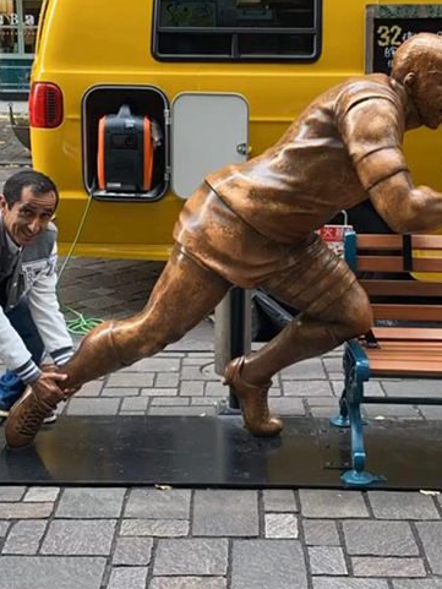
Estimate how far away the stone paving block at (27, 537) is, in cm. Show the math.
Edge pixels: (3, 552), (47, 521)
Actual size: about 19.6 cm
Size in pixels = sqrt((47 - 3)^2 + (552 - 521)^2) = 54 px
Focal length: about 870 px
Depth = focal length * actual size / size in pixels = 870 * 19.6 / 54 = 315.8 cm
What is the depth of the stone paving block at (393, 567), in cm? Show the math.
Edge pixels: (351, 566), (425, 568)
Actual size: about 24.9 cm
Size in pixels = sqrt((425 - 351)^2 + (568 - 566)^2) = 74 px
Depth = focal length * actual size / size in pixels = 870 * 24.9 / 74 = 292.7 cm
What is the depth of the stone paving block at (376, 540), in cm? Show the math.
Edge pixels: (344, 537), (415, 539)
Actual size: about 25.5 cm
Size in pixels = sqrt((415 - 344)^2 + (539 - 537)^2) = 71 px
Depth = focal length * actual size / size in pixels = 870 * 25.5 / 71 = 312.5 cm
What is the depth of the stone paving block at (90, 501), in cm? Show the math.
Edge pixels: (57, 503), (123, 503)
Actual size: about 25.3 cm
Size in pixels = 123 - 57 = 66 px
Depth = focal length * actual size / size in pixels = 870 * 25.3 / 66 = 333.5 cm
